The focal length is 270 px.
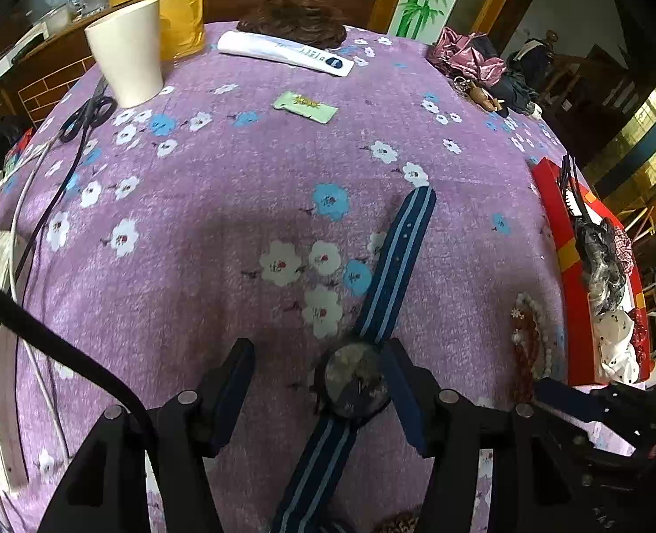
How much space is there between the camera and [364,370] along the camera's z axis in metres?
0.120

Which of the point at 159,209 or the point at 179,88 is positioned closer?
the point at 159,209

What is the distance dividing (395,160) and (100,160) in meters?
0.239

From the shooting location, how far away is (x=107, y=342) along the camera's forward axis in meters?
0.104

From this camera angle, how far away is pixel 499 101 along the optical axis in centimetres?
28.8

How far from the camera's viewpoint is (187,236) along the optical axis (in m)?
0.138

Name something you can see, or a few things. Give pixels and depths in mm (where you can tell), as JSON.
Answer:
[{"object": "watch", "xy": [352, 380], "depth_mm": 116}, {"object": "paper cup", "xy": [128, 63]}, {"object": "white tube", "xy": [283, 52], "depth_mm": 227}, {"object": "pink bag", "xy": [466, 54]}, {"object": "green packet", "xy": [305, 105], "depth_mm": 199}]

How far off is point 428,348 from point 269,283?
0.311 feet

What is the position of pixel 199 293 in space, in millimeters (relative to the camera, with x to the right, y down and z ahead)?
(-66, 13, 127)

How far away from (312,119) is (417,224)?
0.124 meters

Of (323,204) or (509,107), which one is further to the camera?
(509,107)

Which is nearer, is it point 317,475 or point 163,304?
point 317,475

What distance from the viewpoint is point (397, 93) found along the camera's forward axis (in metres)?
0.251

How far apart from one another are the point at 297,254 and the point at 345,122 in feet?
0.436

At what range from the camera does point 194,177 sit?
0.507 feet

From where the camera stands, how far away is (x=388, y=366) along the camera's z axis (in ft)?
0.347

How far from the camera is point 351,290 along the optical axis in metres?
0.145

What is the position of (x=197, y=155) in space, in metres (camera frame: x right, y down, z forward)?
(-0.091, -0.078, 0.162)
